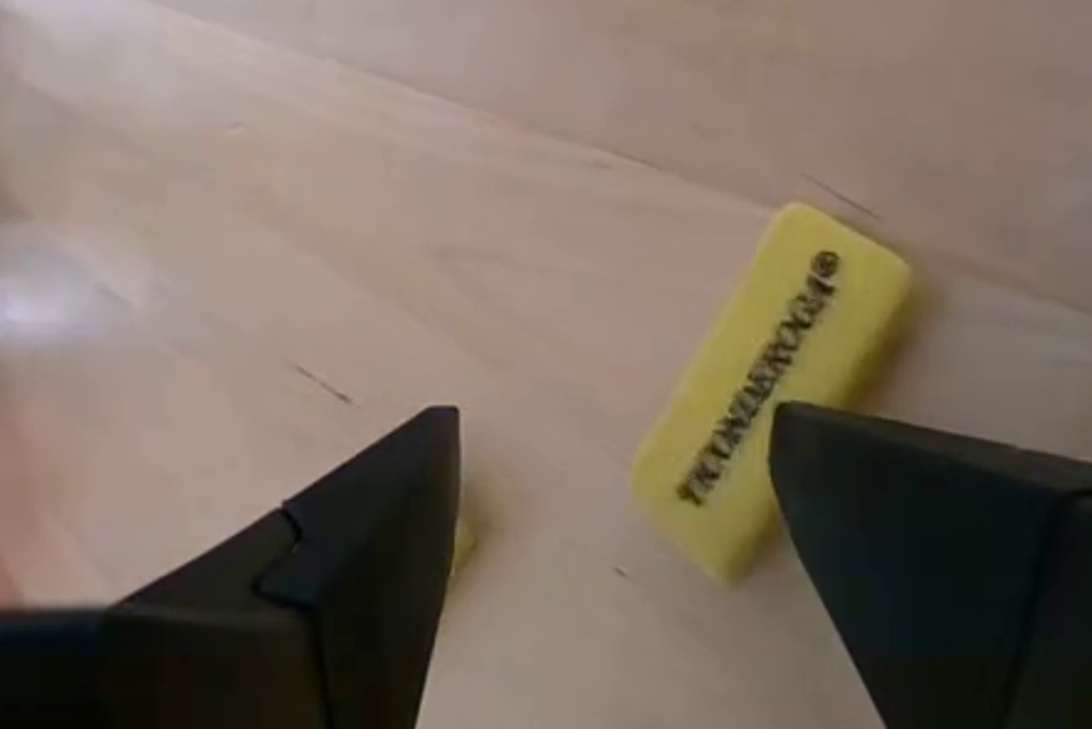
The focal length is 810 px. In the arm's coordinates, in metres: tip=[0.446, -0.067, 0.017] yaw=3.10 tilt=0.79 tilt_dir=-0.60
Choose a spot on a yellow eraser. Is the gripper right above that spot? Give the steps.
Yellow eraser: at (814, 312)
Going straight down, the gripper lands at: (698, 427)
Error right in the picture ≈ 0.017 m
Error up in the picture ≈ 0.018 m
Picture right, in the arm's axes = (cos(yaw), sin(yaw)) = (cos(3.10), sin(3.10)) = (-0.999, 0.042)
Picture up, in the arm's axes = (-sin(yaw), cos(yaw)) = (-0.042, -0.999)
Move = error right · picture right + error up · picture up = 0.017 · (-0.999, 0.042) + 0.018 · (-0.042, -0.999) = (-0.018, -0.017) m
Goal = tip + move = (0.446, -0.067) + (-0.018, -0.017) = (0.428, -0.084) m
Distance to move = √((-0.018)² + (-0.017)²) = 0.025 m
Lined up (within 0.02 m)? 0.025 ≥ 0.02, so no
